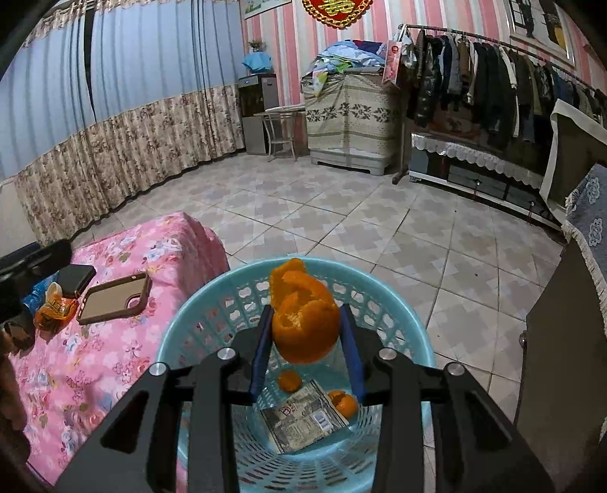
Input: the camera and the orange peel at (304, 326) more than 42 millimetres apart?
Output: yes
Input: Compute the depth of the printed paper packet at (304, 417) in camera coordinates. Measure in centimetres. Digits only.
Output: 29.5
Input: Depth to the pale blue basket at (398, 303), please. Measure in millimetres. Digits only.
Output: 210
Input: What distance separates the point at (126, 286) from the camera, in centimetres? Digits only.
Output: 28.1
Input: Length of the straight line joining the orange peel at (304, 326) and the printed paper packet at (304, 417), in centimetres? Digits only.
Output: 29.9
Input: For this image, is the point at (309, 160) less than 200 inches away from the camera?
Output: yes
